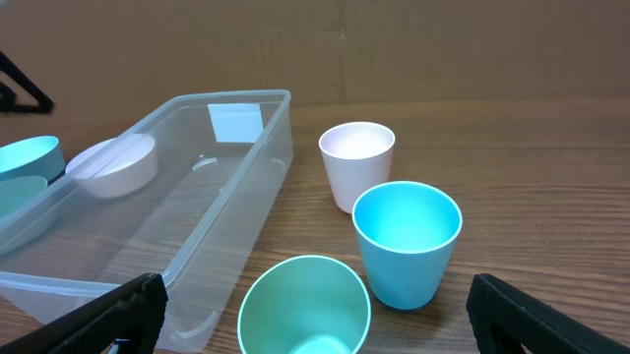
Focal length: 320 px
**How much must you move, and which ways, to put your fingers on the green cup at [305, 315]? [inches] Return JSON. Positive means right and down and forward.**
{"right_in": -0.2, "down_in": 4.6, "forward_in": 3.8}

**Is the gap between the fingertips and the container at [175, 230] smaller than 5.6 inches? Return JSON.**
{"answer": false}

